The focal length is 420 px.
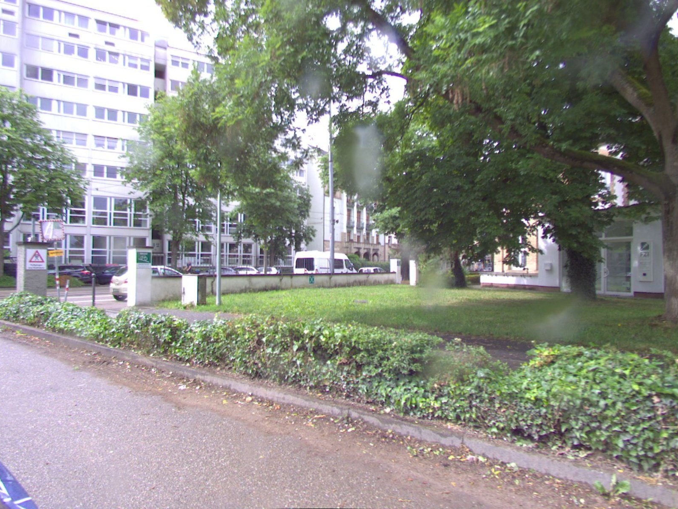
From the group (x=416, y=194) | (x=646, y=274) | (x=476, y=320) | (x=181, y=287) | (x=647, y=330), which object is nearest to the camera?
(x=647, y=330)

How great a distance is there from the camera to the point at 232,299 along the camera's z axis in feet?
46.0

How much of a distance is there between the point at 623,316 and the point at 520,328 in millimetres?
2295

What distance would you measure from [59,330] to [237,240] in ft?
150

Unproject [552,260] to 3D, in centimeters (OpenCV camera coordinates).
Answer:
(1062, 30, 2149)

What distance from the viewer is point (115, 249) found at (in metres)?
41.0

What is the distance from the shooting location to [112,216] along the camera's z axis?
134 ft

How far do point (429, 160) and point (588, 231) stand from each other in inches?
187

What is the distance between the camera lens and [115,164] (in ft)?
134

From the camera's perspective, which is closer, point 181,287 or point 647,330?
point 647,330

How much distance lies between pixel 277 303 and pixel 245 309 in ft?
5.57

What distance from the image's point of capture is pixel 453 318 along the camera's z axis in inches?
352

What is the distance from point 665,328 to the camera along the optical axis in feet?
23.1

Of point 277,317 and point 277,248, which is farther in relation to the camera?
point 277,248

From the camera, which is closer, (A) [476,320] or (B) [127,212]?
(A) [476,320]

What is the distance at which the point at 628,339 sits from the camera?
253 inches

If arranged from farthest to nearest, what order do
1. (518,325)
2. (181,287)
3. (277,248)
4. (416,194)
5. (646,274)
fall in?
(277,248), (646,274), (181,287), (416,194), (518,325)

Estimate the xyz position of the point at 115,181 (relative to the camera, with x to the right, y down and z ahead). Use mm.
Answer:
(-22108, -6992, 40926)

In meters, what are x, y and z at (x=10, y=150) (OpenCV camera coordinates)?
(-19.42, -5.95, 24.24)

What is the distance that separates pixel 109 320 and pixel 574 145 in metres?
8.93

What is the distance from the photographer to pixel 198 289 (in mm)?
12239

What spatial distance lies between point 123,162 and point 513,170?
1580 inches

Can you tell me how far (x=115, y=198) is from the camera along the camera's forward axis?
134ft
